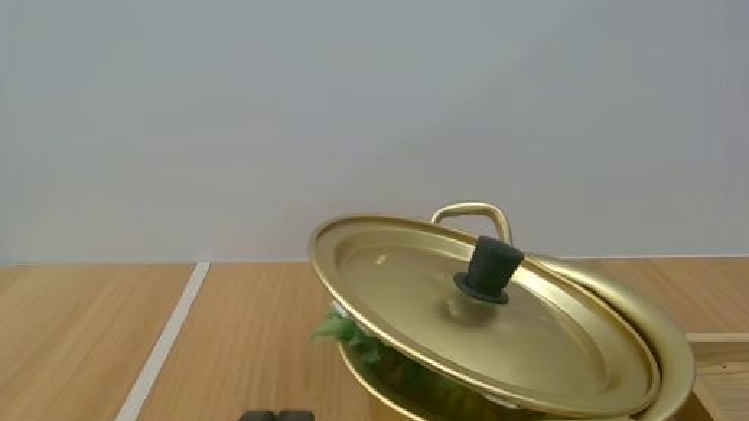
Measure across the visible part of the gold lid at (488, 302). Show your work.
Real size ~ 16.8 cm
Edge pixels: (341, 217), (651, 398)
Size in the image = sqrt((651 - 341)**2 + (398 - 217)**2) = 359 px
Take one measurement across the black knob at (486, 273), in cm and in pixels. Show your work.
Real size ~ 2.8 cm
Edge pixels: (477, 299), (498, 241)
Size in the image = sqrt((498 - 477)**2 + (299 - 241)**2) = 62 px
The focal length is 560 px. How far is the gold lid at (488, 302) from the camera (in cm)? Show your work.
Distance = focal length * real size / size in the image = 560 * 16.8 / 359 = 26.2 cm
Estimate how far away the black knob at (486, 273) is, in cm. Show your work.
Distance = focal length * real size / size in the image = 560 * 2.8 / 62 = 25.3 cm
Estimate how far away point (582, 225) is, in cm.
46.2
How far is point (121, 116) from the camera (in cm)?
43.2
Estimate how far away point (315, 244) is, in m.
0.261
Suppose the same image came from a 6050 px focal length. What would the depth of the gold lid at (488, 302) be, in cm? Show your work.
Distance = focal length * real size / size in the image = 6050 * 16.8 / 359 = 283.1 cm
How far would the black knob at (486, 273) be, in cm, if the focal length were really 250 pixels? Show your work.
Distance = focal length * real size / size in the image = 250 * 2.8 / 62 = 11.3 cm
